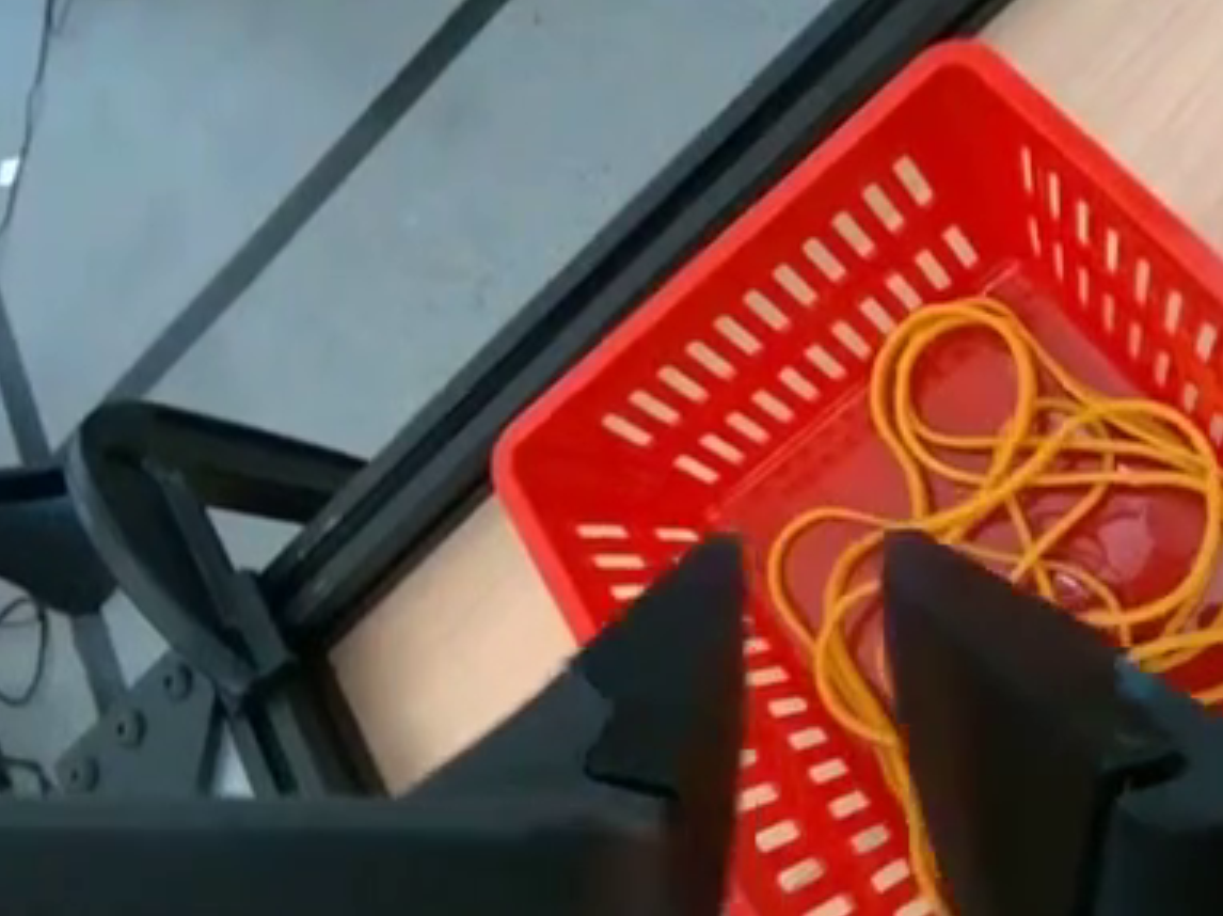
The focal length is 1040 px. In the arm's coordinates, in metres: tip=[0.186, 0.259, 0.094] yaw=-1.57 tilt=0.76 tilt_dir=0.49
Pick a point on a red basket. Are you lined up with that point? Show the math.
Red basket: pixel (1022, 245)
Where the gripper would land if lowered vertically: (985, 661)
Offset right in the image ≈ 0.016 m
Offset up in the image ≈ 0.078 m
Image right, in the arm's axes = (cos(yaw), sin(yaw)) = (cos(-1.57), sin(-1.57)) = (0.001, -1.000)
Image up, in the arm's axes = (-sin(yaw), cos(yaw)) = (1.000, 0.001)
Move = offset right × image right + offset up × image up = 0.016 × (0.001, -1.000) + 0.078 × (1.000, 0.001) = (0.078, -0.016) m
Target = tip + move = (0.186, 0.259) + (0.078, -0.016) = (0.264, 0.243) m
Length of the move = √(0.078² + (-0.016)²) = 0.080 m
Lined up (within 0.02 m)? 0.080 ≥ 0.02, so no
